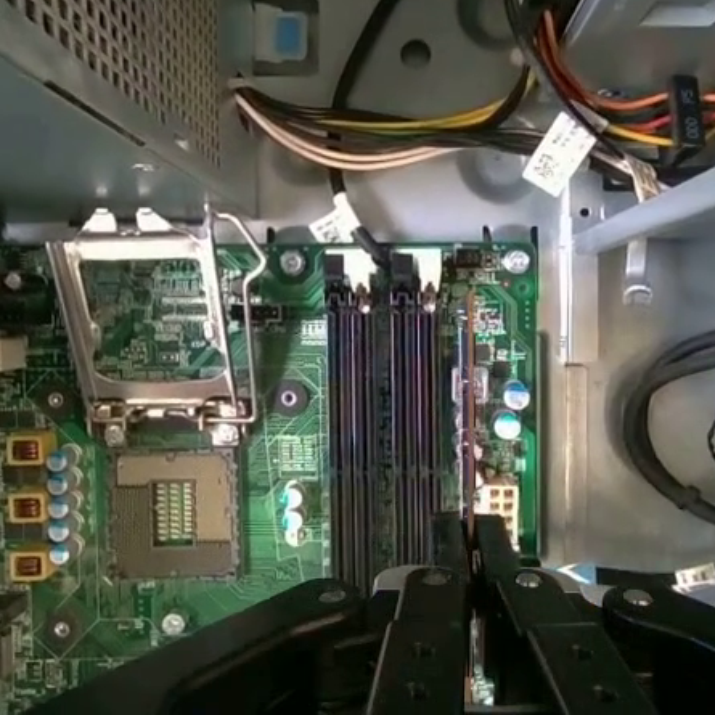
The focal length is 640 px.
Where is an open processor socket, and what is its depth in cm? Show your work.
Pixel: (175, 506)
Opposite edges: (110, 516), (237, 513)
Size in pixels = √((237 − 110)² + (516 − 513)²) = 127 px
Physical size ≈ 4.0 cm
Depth = focal length × physical size / size in pixels = 640 × 4.0 / 127 = 20.2 cm
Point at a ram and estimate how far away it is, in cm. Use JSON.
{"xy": [468, 396], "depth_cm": 19.9}
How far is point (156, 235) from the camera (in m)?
0.176
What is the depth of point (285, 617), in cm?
9.7
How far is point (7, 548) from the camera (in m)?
0.202
